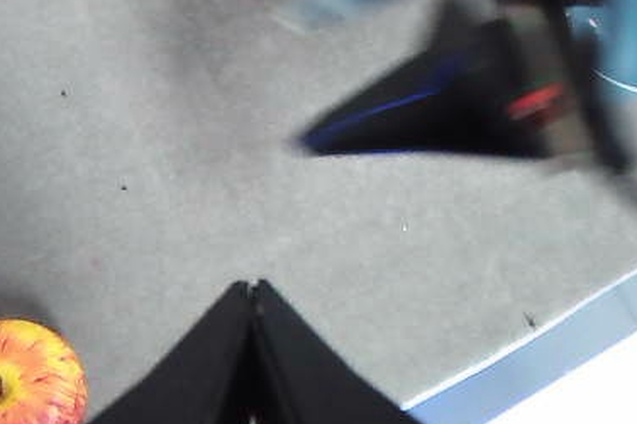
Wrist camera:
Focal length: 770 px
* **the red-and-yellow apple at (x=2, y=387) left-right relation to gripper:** Left
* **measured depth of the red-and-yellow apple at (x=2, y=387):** 33.9 centimetres
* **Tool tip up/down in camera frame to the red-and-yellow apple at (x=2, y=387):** Down
